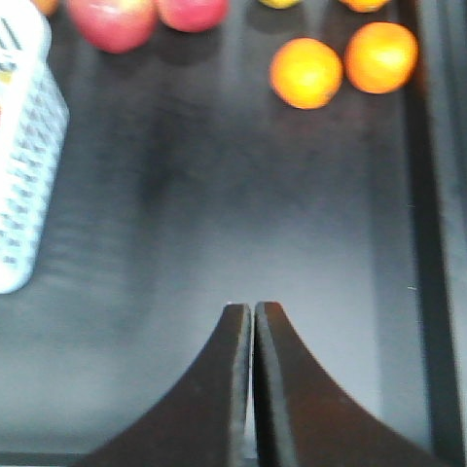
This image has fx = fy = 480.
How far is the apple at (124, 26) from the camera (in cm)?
52.3
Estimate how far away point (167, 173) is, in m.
0.54
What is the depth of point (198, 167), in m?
0.54
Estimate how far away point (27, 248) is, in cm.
47.7
